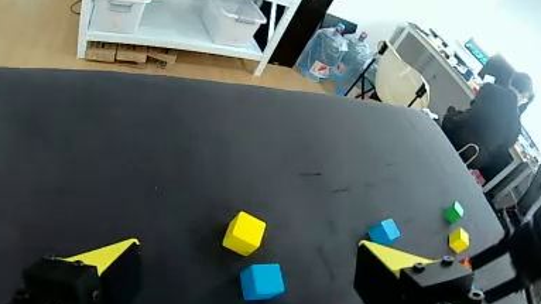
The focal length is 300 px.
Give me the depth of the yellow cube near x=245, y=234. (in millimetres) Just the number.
277
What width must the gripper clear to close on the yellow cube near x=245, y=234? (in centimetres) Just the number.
3.6
